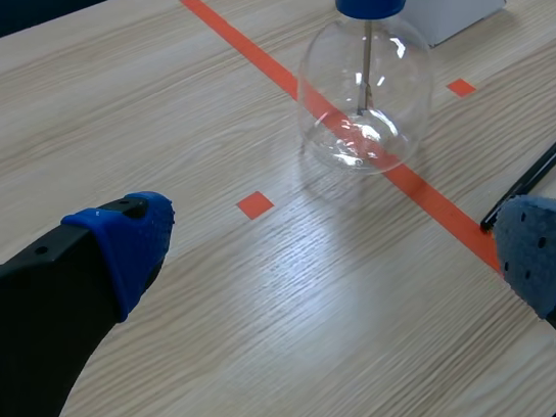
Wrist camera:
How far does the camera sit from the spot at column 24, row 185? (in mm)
Maybe 321 mm.
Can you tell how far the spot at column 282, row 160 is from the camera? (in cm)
Maybe 31.3 cm.
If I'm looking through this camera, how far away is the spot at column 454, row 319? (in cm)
Close to 22.5 cm.
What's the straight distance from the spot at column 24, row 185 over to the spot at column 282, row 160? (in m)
It comes to 0.203 m.
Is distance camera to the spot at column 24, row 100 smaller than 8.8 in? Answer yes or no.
no
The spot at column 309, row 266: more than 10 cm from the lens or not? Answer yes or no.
yes
